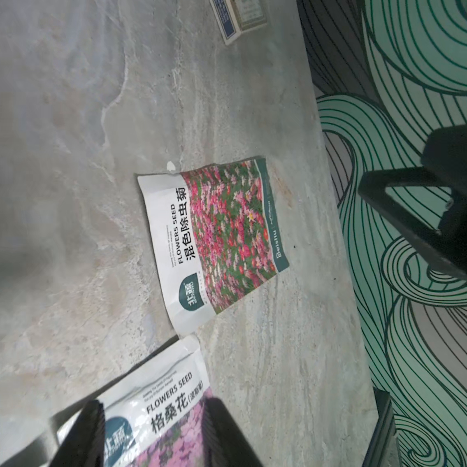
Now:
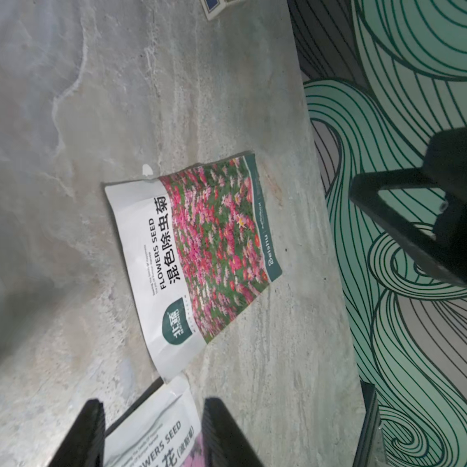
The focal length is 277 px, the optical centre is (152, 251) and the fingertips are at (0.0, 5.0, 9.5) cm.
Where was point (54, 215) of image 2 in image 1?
[100, 195]
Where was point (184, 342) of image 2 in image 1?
[197, 309]
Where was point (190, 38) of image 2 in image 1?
[210, 60]
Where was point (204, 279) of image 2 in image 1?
[216, 260]
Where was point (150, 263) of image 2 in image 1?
[170, 241]
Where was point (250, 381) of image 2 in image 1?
[256, 357]
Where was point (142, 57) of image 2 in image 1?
[170, 76]
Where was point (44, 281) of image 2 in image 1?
[91, 243]
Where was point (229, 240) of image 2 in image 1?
[239, 230]
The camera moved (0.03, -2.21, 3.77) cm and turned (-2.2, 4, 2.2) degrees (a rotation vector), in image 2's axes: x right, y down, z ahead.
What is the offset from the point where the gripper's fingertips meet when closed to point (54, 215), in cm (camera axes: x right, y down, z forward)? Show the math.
Same point in image 1: (100, 195)
Lens distortion: small
Without the rotation = (100, 195) rotated by (2.2, -4, -2.2) degrees = (77, 185)
Disparity in y = 185 − 215 = -30 px
Pixels from centre = 185 − 251 = -66 px
Depth = (focal length × move down − pixels from centre × move ahead) / disparity = (277 × (-2.21) − (-66) × 3.77) / (-30) = (-612.17 − (-248.82)) / (-30) = -363.35 / (-30) = 12.1 cm
Right of the camera = (x − centre x) × depth / focal length = (54 − 152) × 12.1 / 277 = -4.3 cm
Down from the camera = (y − centre y) × depth / focal length = (215 − 251) × 12.1 / 277 = -1.6 cm
From the fingertips = (right, down, depth) − fingertips = (-4.3, -1.6, 12.1) − (0.0, 5.0, 9.5) = (-4.3, -6.6, 2.6) cm
Between the fingers? no
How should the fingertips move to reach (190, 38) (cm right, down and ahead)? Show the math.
Same point in image 1: (210, 60)
Lens distortion: small
Without the rotation = (210, 60) rotated by (2.2, -4, -2.2) degrees = (184, 44)
Disparity in x = 184 − 190 = -6 px, too small to triangulate
Depth ≈ 20.4 cm
Right of the camera ≈ 2.8 cm
Down from the camera ≈ -14.7 cm
From the fingertips = (right, down, depth) − fingertips = (2.8, -14.7, 20.4) − (0.0, 5.0, 9.5) = (2.8, -19.7, 10.9) cm
Between the fingers? no
